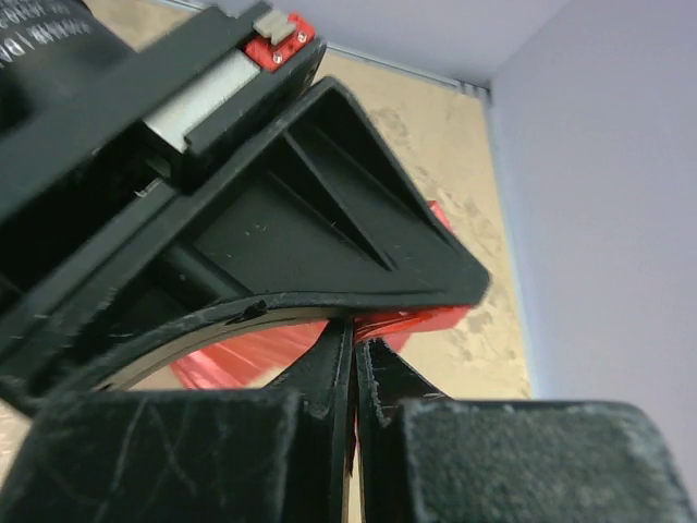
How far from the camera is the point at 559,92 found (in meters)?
0.653

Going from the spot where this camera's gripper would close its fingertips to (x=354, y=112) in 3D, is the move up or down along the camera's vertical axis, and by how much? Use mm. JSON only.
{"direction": "up", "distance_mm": 60}

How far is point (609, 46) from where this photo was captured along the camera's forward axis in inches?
23.04

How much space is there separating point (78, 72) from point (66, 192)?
26mm

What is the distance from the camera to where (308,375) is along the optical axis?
89 mm

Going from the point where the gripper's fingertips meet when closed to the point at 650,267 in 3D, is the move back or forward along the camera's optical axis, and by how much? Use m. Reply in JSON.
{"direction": "forward", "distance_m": 0.364}

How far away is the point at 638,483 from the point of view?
0.097 ft

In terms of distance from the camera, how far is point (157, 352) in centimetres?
8.7

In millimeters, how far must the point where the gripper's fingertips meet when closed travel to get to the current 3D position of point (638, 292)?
513

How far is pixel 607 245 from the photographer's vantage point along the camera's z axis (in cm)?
56.5

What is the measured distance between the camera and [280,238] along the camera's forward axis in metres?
0.111

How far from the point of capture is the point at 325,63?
2.065ft

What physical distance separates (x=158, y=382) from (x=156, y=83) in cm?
39.6

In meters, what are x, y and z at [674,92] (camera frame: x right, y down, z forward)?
(0.379, -0.210, 0.505)

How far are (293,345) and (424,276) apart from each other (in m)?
0.371

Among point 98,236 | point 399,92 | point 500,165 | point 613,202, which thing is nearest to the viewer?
point 98,236

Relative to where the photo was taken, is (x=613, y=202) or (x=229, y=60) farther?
(x=613, y=202)

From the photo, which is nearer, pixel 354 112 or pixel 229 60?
pixel 229 60

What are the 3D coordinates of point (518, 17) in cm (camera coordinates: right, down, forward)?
(25.6, -39.6, 67.0)

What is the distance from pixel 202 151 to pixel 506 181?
2.310 ft

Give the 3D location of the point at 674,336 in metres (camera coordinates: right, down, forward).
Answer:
(0.363, 0.078, 0.484)

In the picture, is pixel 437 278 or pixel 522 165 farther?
pixel 522 165

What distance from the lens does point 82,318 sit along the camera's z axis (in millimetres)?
77

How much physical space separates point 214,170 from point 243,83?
0.065 ft

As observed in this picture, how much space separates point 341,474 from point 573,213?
0.646 meters

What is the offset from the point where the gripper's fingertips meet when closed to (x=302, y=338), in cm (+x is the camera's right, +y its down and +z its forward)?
(-6.0, 6.1, 33.4)

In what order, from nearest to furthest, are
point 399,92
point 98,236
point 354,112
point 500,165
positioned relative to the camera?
point 98,236, point 354,112, point 399,92, point 500,165
